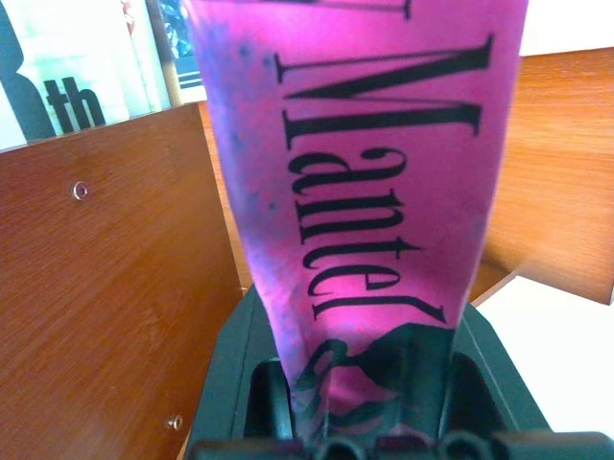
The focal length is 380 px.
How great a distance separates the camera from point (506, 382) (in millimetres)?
61

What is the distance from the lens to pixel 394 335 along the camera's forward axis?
0.198ft

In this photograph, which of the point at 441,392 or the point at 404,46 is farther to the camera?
the point at 441,392

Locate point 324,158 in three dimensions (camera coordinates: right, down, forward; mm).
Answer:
(2, -9, 46)

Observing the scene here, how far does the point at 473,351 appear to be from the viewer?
65mm

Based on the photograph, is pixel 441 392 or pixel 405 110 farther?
pixel 441 392

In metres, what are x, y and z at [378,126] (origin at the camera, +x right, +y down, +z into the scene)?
(0.008, -0.012, 0.043)

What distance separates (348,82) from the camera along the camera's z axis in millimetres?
41

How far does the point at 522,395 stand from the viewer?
0.196ft

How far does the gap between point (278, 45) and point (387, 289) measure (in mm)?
37

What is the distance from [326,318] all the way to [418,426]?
30mm

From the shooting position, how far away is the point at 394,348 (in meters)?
0.061

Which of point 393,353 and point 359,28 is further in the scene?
point 393,353

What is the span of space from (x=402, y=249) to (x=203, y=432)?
4.0 centimetres

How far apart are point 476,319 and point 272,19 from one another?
6.3 cm

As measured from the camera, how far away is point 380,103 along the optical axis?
42 mm

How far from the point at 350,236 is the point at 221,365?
0.032 meters

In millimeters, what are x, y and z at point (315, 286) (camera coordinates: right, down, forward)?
(1, 8, 57)

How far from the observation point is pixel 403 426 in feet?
0.228

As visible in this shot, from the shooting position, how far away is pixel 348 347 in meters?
0.061

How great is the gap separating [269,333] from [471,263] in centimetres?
3.7
